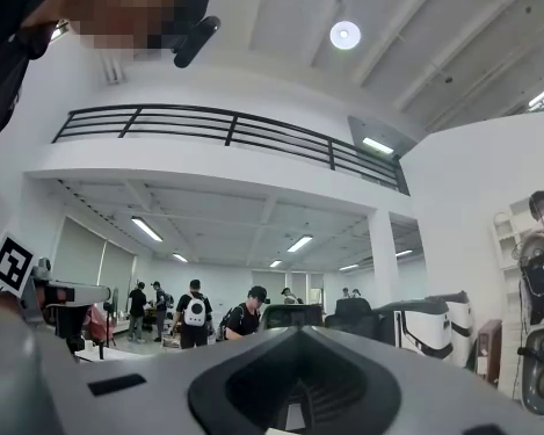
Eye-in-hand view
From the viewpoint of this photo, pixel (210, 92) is 274.3 cm away.
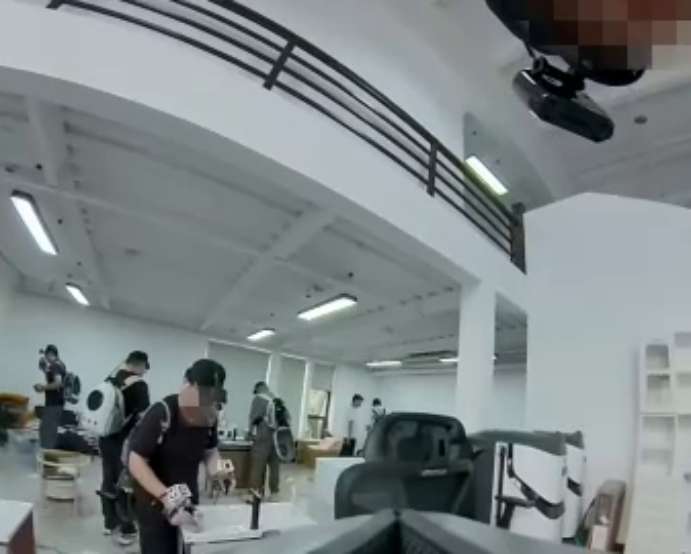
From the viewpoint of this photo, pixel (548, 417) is 225.1 cm away.
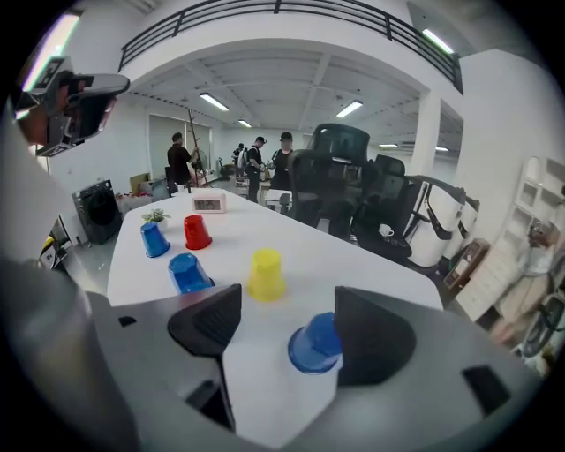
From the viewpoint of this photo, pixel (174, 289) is 19.2 cm away.
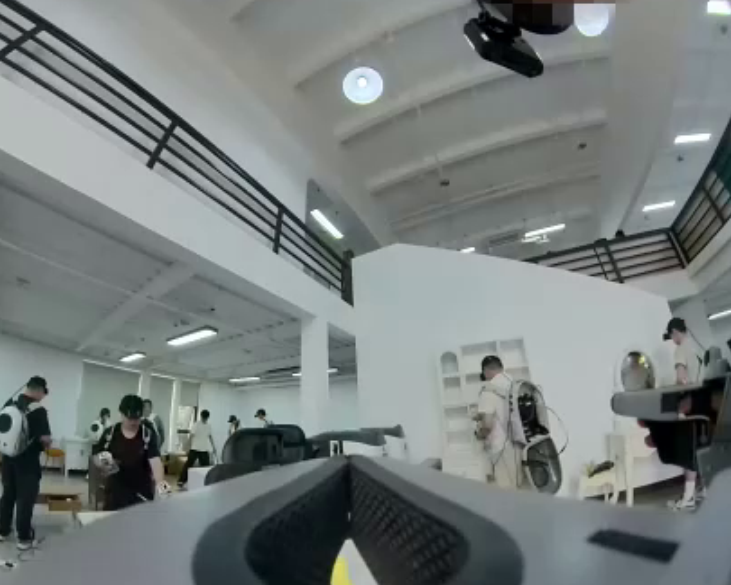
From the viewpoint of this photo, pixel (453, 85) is 409.2 cm away.
